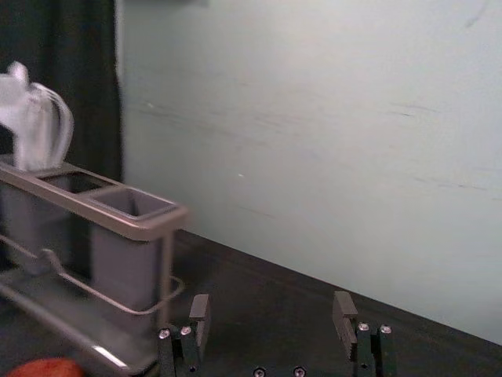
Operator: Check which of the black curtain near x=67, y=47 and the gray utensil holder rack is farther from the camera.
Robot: The black curtain.
